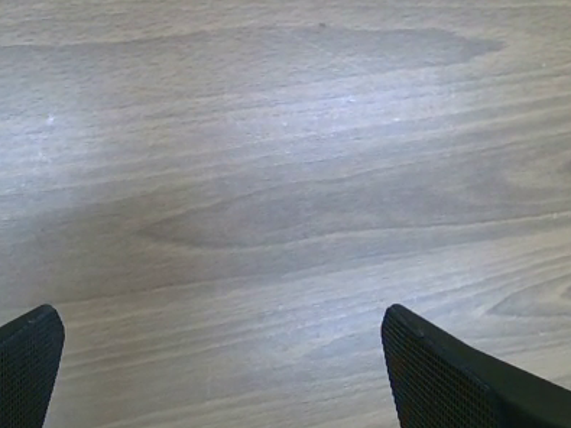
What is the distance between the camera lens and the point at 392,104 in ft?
0.88

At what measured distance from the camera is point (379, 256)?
271 mm

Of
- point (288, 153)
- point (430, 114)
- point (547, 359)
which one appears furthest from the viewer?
point (547, 359)

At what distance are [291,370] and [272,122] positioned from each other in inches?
4.47

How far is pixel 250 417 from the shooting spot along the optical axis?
0.835 feet

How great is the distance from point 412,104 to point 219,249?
113 millimetres

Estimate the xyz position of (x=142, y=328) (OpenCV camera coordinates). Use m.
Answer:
(-0.062, 0.050, 0.238)

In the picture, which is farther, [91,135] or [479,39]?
[479,39]

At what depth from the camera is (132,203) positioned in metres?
0.23

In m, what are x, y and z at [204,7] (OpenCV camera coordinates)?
(-0.034, -0.086, 0.241)

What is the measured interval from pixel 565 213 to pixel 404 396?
0.698 feet

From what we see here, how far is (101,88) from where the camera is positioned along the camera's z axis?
0.751 feet

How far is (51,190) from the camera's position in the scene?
224 mm

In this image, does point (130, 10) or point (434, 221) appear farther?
point (434, 221)

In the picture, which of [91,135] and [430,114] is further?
[430,114]

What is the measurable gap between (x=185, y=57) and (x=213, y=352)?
12.8 centimetres

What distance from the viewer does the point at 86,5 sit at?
0.741ft

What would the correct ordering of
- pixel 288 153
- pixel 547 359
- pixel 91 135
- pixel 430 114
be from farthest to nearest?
pixel 547 359 → pixel 430 114 → pixel 288 153 → pixel 91 135

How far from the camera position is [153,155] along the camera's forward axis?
0.775 ft

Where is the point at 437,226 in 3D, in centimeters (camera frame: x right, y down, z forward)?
(7.3, 0.6, 28.0)

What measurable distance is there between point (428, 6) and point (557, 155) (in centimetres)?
10.1

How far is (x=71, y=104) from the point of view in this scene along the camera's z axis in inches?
8.88

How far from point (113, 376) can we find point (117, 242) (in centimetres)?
5.8
